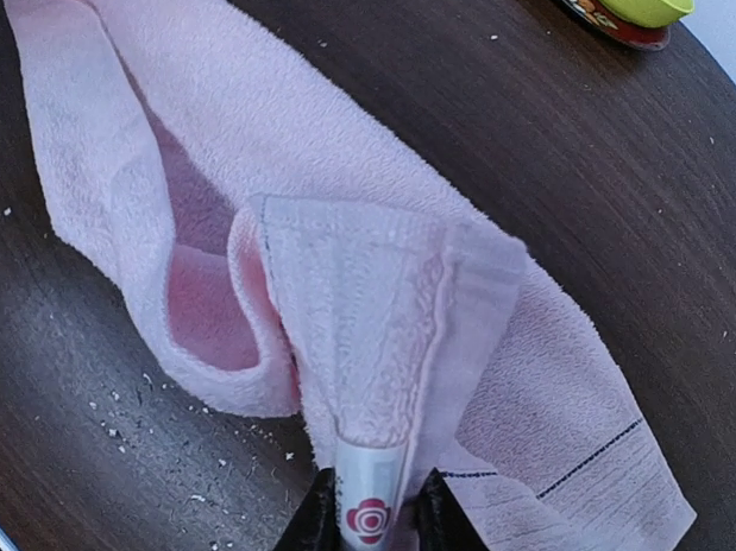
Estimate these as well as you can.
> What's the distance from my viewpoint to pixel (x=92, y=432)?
5.6 in
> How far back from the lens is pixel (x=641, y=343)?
7.6 in
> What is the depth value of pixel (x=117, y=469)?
5.6 in
